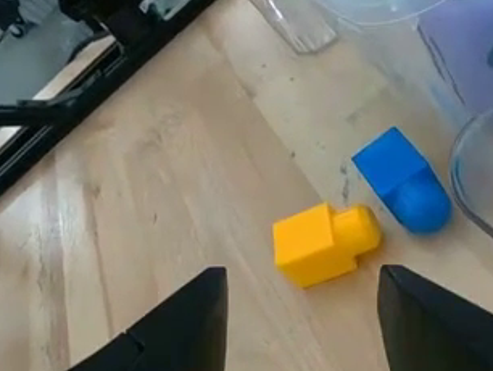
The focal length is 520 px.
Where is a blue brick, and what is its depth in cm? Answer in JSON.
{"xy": [393, 166], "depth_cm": 28.3}
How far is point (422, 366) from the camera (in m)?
0.083
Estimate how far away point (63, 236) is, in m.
0.514
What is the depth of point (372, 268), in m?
0.294
